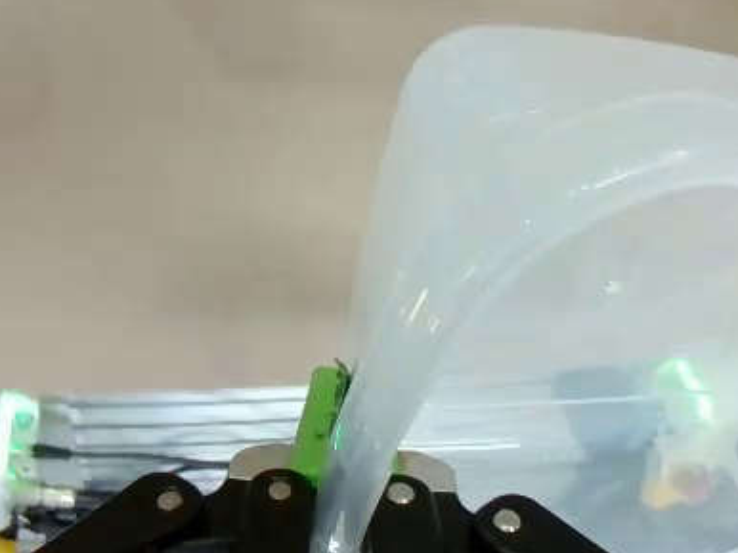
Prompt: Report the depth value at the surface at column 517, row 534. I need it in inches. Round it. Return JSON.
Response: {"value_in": 4}

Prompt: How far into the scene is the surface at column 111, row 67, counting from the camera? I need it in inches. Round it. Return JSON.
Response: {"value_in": 11}

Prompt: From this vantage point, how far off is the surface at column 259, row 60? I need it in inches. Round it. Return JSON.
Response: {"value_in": 11}

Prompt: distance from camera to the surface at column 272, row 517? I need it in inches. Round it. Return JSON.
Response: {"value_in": 4}

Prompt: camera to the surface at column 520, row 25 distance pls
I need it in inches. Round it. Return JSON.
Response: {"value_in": 12}

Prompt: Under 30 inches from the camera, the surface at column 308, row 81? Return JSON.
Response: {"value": true}

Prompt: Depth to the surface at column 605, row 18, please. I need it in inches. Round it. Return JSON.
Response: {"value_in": 12}

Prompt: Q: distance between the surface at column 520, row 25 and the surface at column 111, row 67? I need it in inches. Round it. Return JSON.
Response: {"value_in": 7}

